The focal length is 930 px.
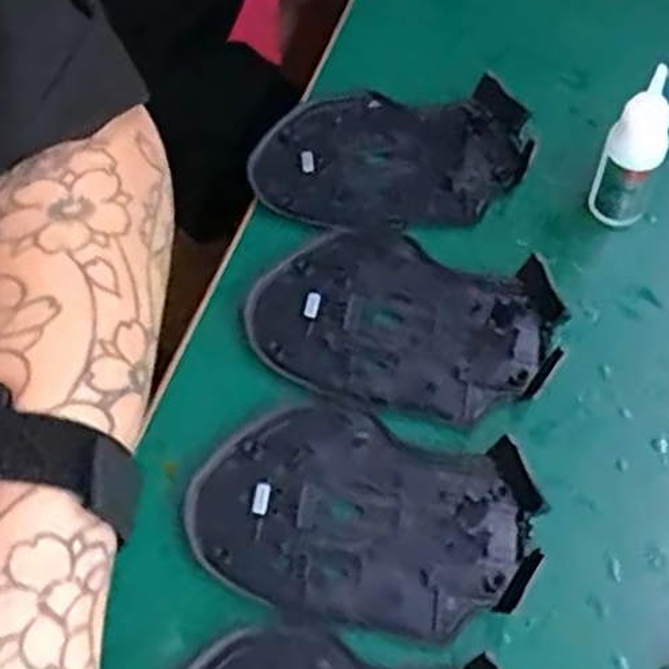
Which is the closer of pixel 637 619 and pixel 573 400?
pixel 637 619

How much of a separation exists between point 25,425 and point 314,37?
4.359 ft

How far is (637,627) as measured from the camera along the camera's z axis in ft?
0.986

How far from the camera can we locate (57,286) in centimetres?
28.6

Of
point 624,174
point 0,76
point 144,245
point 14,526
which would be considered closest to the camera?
point 14,526

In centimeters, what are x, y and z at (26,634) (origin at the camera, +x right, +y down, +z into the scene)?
(-7.8, 7.6, 23.8)

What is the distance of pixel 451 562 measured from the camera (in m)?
0.310

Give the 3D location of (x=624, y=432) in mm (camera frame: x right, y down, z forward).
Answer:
(104, 35, 334)

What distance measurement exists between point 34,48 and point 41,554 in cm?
15.3

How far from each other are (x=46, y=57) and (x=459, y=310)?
0.174 meters

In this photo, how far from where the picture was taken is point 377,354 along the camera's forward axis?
35.1 centimetres

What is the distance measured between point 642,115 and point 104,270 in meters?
0.198

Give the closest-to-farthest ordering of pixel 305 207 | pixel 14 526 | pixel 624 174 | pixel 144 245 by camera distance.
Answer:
pixel 14 526
pixel 144 245
pixel 624 174
pixel 305 207

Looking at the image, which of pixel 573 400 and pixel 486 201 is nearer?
pixel 573 400

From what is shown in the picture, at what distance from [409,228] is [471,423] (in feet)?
0.299

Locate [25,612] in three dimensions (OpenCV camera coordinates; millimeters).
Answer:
(-79, 71, 240)

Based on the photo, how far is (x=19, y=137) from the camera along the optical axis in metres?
0.285

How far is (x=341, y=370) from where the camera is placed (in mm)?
348

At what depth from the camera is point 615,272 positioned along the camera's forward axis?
0.367 meters

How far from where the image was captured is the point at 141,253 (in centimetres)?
30.8

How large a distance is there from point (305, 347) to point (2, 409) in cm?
12.0

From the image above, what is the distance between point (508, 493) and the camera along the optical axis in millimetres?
318

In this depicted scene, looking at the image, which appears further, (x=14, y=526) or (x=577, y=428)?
(x=577, y=428)
